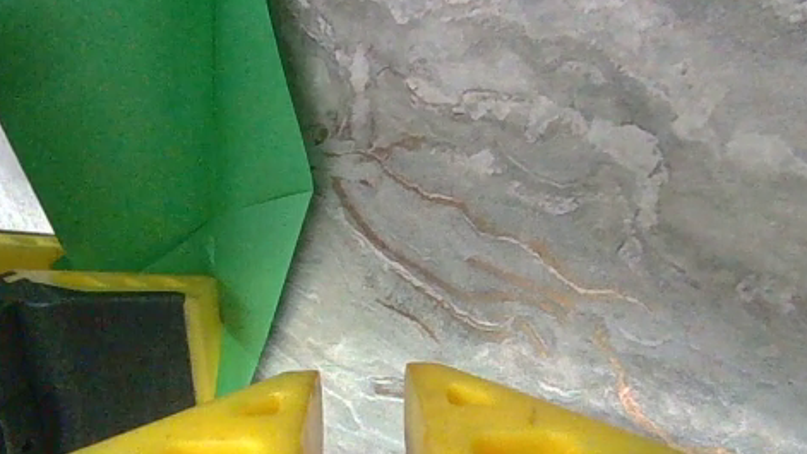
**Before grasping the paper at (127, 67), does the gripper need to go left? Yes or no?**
yes

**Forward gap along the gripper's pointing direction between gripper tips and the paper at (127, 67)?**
about 9.3 centimetres

